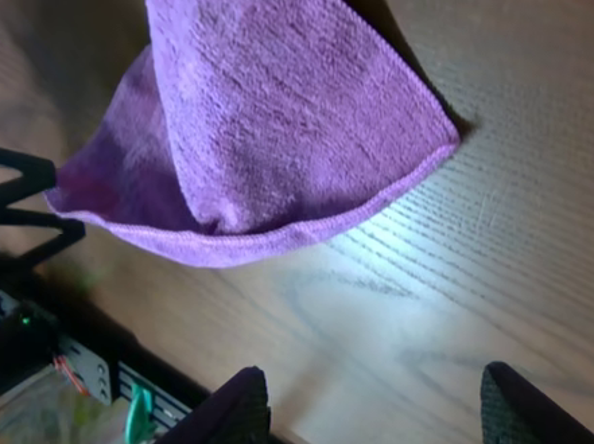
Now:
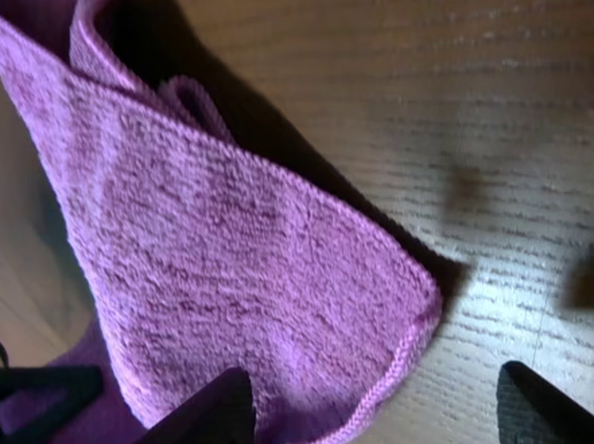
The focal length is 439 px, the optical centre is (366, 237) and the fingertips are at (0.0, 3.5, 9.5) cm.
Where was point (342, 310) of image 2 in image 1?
[382, 143]
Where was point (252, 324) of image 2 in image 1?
[306, 143]
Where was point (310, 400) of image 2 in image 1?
[323, 205]
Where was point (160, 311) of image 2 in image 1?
[259, 113]
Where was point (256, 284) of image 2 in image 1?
[325, 113]
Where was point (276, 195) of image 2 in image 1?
[371, 56]
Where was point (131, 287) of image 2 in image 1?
[244, 89]
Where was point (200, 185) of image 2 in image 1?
[326, 32]
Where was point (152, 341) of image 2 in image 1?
[241, 134]
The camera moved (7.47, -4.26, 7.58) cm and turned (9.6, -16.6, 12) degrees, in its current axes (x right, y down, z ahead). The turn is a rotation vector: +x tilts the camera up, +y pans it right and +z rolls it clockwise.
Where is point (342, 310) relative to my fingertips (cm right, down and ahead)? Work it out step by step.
Match in image 1: (382, 143)
Lens distortion: small
With the camera's turn undone = (382, 143) rotated by (-9.6, 16.6, -12) degrees = (499, 200)
Parallax in x = 499 - 342 = 157 px
Pixels from centre = 499 - 366 = 133 px
Depth = (focal length · move right - pixels from centre · move ahead) / parallax = (439 · 7.47 - 133 · 7.58) / 157 = (3279.33 - 1008.14) / 157 = 2271.19 / 157 = 14.5 cm
Right of the camera = (x - centre x) · depth / focal length = (342 - 366) · 14.5 / 439 = -0.8 cm
Down from the camera = (y - centre y) · depth / focal length = (310 - 237) · 14.5 / 439 = 2.4 cm
Offset = (right, down, depth) - fingertips = (-0.8, 2.4, 14.5) - (0.0, 3.5, 9.5) = (-0.8, -1.1, 5.0) cm
If I closed now, would that point be between the fingertips? no
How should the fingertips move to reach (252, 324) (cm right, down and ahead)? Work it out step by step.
Match in image 1: (306, 143)
Lens distortion: small
With the camera's turn undone = (306, 143) rotated by (-9.6, 16.6, -12) degrees = (423, 219)
Parallax in x = 423 - 252 = 171 px
Pixels from centre = 423 - 366 = 57 px
Depth = (focal length · move right - pixels from centre · move ahead) / parallax = (439 · 7.47 - 57 · 7.58) / 171 = (3279.33 - 432.06) / 171 = 2847.27 / 171 = 16.7 cm
Right of the camera = (x - centre x) · depth / focal length = (252 - 366) · 16.7 / 439 = -4.3 cm
Down from the camera = (y - centre y) · depth / focal length = (324 - 237) · 16.7 / 439 = 3.3 cm
Offset = (right, down, depth) - fingertips = (-4.3, 3.3, 16.7) - (0.0, 3.5, 9.5) = (-4.3, -0.2, 7.2) cm
If I closed now, would that point be between the fingertips? no
